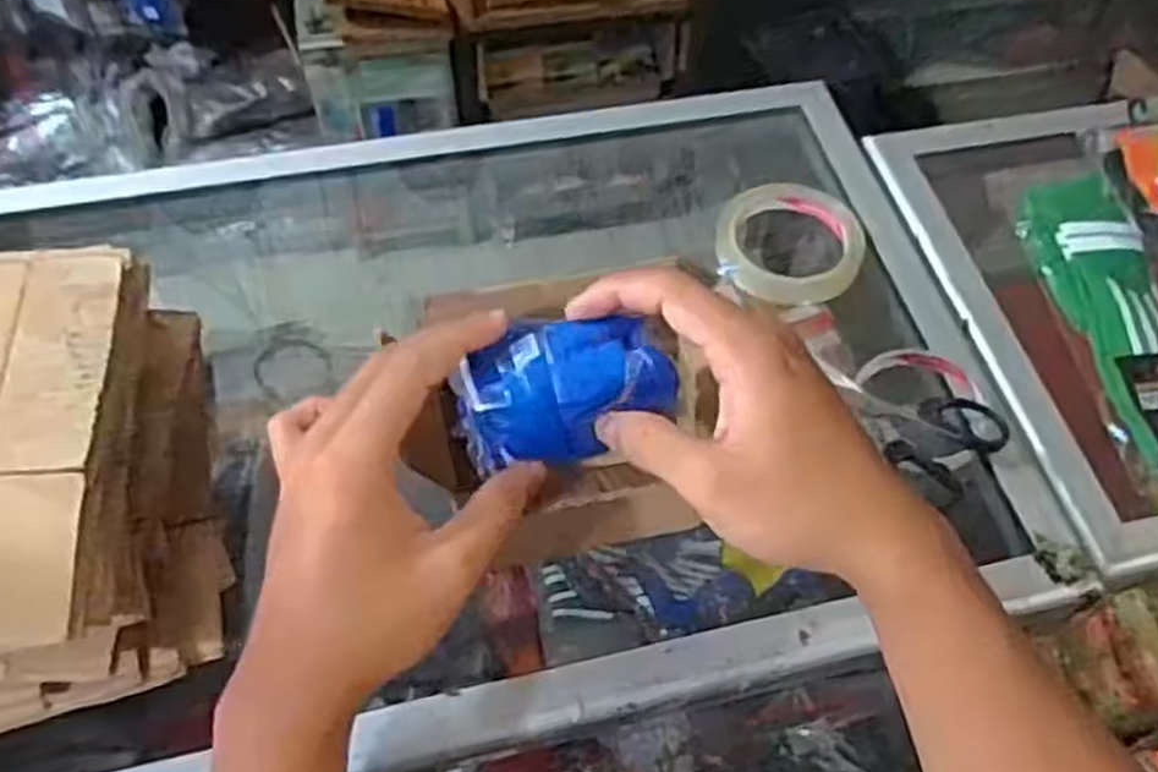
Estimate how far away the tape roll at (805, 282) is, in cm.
65.3
